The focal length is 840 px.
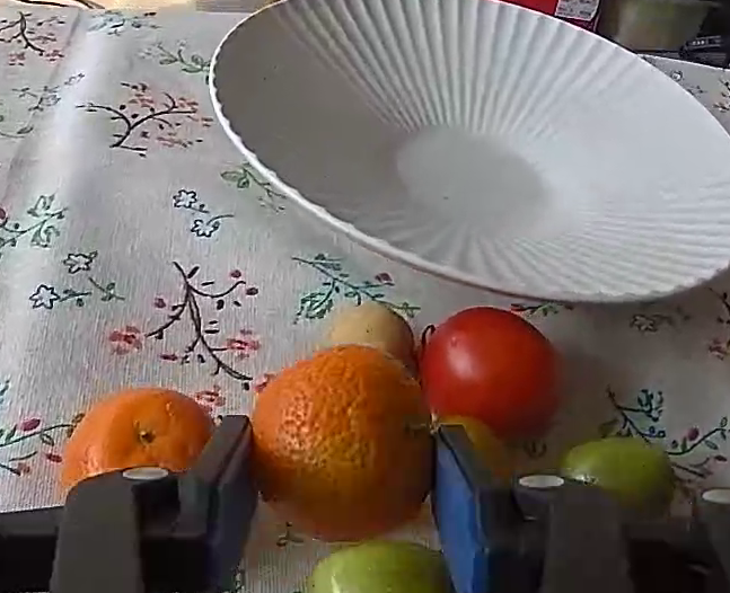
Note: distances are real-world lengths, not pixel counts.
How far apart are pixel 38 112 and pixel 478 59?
19.2 centimetres

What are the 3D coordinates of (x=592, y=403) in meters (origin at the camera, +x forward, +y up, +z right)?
(0.253, -0.033, 0.070)

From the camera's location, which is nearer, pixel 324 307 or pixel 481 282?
pixel 481 282

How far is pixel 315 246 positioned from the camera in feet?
0.917

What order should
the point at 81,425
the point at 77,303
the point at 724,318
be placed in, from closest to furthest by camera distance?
the point at 81,425 → the point at 77,303 → the point at 724,318

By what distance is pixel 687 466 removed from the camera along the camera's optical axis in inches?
9.45

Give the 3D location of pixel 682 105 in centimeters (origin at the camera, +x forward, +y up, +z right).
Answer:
(33.6, 8.0, 13.6)

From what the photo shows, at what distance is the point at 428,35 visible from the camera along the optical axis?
362mm

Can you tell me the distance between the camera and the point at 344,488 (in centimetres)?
13.6

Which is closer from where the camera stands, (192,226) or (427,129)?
(192,226)

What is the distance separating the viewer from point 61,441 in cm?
20.9

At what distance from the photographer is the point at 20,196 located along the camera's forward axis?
27.7 cm

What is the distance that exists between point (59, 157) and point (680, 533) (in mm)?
259

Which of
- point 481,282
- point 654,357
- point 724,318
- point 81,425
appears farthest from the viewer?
point 724,318

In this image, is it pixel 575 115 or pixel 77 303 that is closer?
pixel 77 303

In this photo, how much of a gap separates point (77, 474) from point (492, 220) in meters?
0.185

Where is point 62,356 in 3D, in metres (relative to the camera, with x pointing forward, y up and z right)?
(0.229, -0.018, -0.086)

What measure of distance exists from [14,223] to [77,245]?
28 mm

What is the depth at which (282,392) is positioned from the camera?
144 millimetres

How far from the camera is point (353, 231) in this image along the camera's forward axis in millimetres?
229

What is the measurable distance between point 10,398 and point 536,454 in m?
0.149

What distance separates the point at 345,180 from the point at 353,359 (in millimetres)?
151

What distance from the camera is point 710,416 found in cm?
25.5
